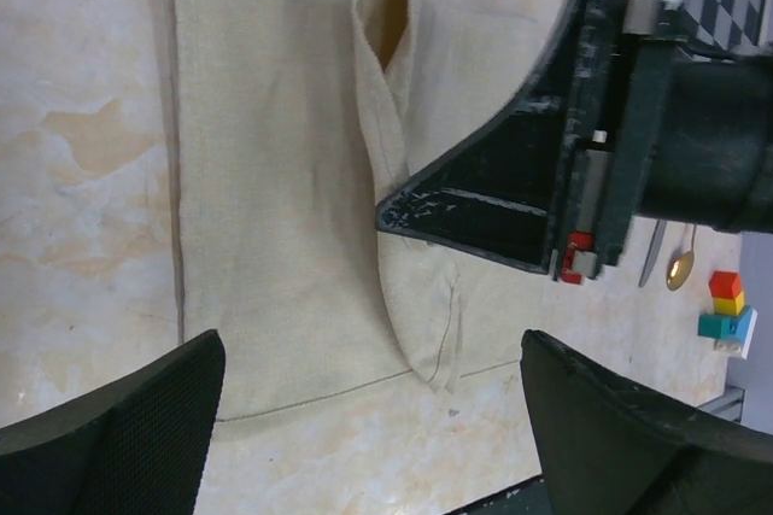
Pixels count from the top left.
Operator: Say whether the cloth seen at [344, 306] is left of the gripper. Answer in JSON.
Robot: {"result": true}
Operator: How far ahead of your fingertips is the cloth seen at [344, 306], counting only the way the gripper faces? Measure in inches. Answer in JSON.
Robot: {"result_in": 4.1}
